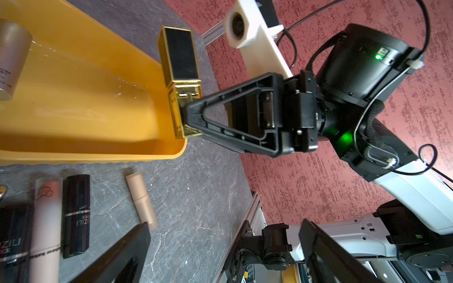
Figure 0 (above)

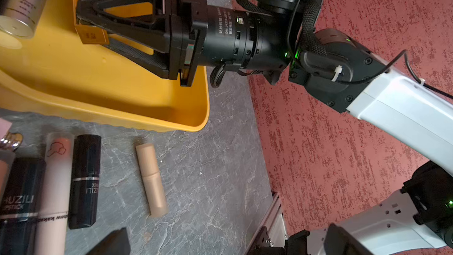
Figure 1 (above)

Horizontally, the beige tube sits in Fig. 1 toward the left.
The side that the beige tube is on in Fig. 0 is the left.
